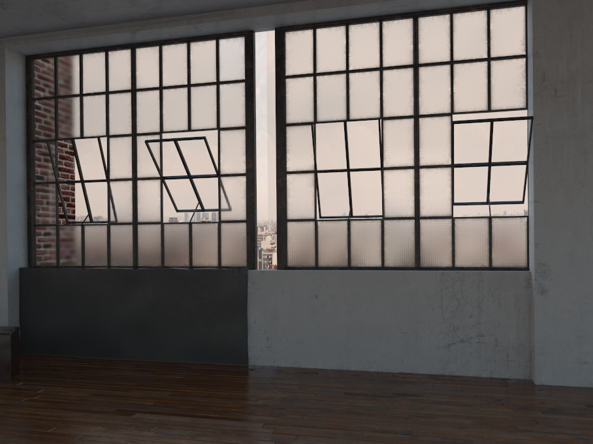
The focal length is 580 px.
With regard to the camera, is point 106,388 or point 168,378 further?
point 168,378

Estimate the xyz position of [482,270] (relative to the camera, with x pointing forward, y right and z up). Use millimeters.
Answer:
(4965, 1592, -415)

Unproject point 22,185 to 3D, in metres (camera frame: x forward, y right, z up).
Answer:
(6.12, -2.90, 0.39)

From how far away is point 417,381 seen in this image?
4676mm

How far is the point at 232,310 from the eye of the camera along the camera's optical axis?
5.40 meters

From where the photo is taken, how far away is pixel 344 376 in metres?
4.87

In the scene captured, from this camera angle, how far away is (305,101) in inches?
215

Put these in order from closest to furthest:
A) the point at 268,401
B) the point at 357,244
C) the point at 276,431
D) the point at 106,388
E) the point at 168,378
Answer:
1. the point at 276,431
2. the point at 268,401
3. the point at 106,388
4. the point at 168,378
5. the point at 357,244

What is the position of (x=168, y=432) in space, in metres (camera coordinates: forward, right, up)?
(3.46, -0.77, -1.28)

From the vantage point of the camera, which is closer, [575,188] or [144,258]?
[575,188]

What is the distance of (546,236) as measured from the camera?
15.0ft

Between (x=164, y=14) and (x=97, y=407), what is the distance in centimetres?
352

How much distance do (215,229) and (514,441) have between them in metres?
3.34

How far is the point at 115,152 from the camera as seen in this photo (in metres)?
5.95

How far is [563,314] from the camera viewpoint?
452 centimetres

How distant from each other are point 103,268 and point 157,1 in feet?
8.46

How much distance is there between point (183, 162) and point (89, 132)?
120cm

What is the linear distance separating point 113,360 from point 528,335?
3.81 meters

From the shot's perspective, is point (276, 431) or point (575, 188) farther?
point (575, 188)

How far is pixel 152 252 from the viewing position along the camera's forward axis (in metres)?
5.81

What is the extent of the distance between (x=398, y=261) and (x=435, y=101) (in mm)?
1445

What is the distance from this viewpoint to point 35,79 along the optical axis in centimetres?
622

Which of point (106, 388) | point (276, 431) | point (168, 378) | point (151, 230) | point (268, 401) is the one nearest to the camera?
point (276, 431)
